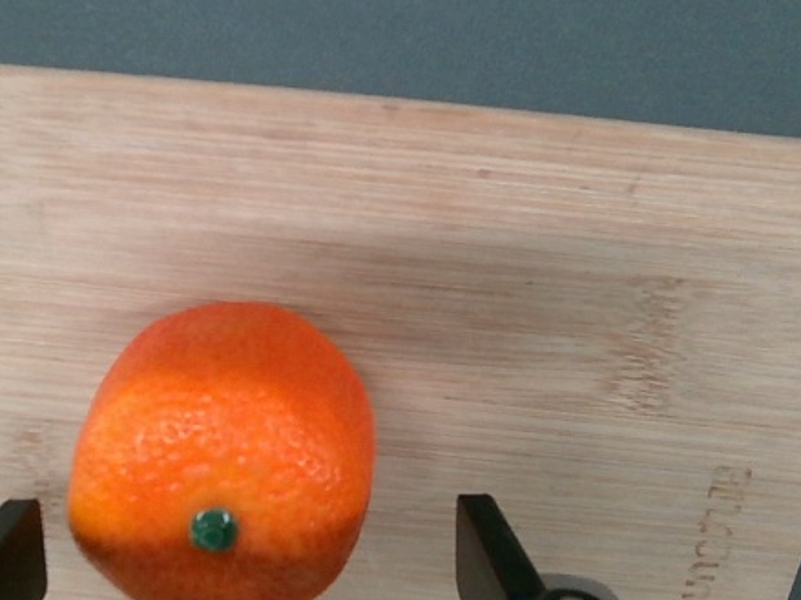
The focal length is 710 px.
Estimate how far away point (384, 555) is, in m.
0.198
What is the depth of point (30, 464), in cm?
19.5
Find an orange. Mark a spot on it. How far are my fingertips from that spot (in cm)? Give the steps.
Where the fingertips would meet: pixel (253, 543), depth ≈ 16.4 cm
Orange: pixel (221, 486), depth ≈ 13.1 cm
Forward = object depth − fingertip depth = 13.1 − 16.4 = -3.3 cm
Right of the fingertips ≈ -0.4 cm
Down from the fingertips ≈ -2.3 cm
Total distance = √(forward² + right² + down²) = √((-3.3)² + (-0.4)² + (-2.3)²) = 4.0 cm
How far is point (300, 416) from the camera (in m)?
0.137
